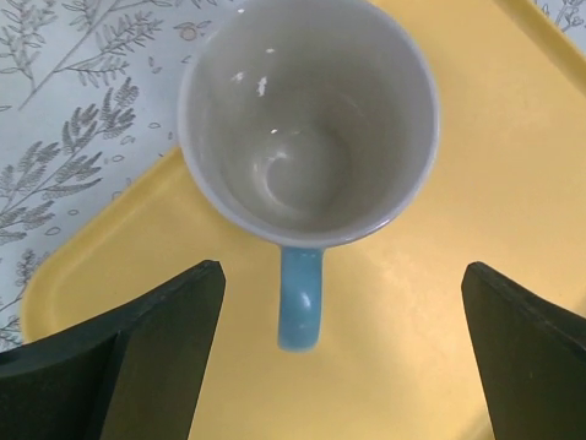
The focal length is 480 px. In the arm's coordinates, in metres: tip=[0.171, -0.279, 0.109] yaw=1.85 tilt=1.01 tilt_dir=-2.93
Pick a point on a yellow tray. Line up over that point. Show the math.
Yellow tray: pixel (510, 218)
Spot straight below the gripper: (323, 273)
Gap right in the image ~ 0.100 m
Gap up in the image ~ 0.030 m
Image right, in the arm's axes = (cos(yaw), sin(yaw)) = (cos(1.85), sin(1.85)) = (-0.276, 0.961)
Image up, in the arm's axes = (-sin(yaw), cos(yaw)) = (-0.961, -0.276)
Move = gap right * image right + gap up * image up = 0.100 * (-0.276, 0.961) + 0.030 * (-0.961, -0.276) = (-0.056, 0.088) m
New position = tip + move = (0.171, -0.279) + (-0.056, 0.088) = (0.115, -0.191) m
Distance to move = sqrt((-0.056)**2 + 0.088**2) = 0.104 m
Already lined up (within 0.02 m)? 0.104 >= 0.02, so no
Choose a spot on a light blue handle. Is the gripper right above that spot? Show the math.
Light blue handle: pixel (300, 298)
Spot straight below the gripper: (323, 273)
Gap right in the image ~ -0.013 m
Gap up in the image ~ -0.008 m
Image right, in the arm's axes = (cos(yaw), sin(yaw)) = (cos(1.85), sin(1.85)) = (-0.276, 0.961)
Image up, in the arm's axes = (-sin(yaw), cos(yaw)) = (-0.961, -0.276)
Move = gap right * image right + gap up * image up = -0.013 * (-0.276, 0.961) + (-0.008) * (-0.961, -0.276) = (0.011, -0.010) m
New position = tip + move = (0.171, -0.279) + (0.011, -0.010) = (0.182, -0.289) m
Distance to move = sqrt(0.011**2 + (-0.010)**2) = 0.015 m
Lined up (within 0.02 m)? 0.015 < 0.02, so yes
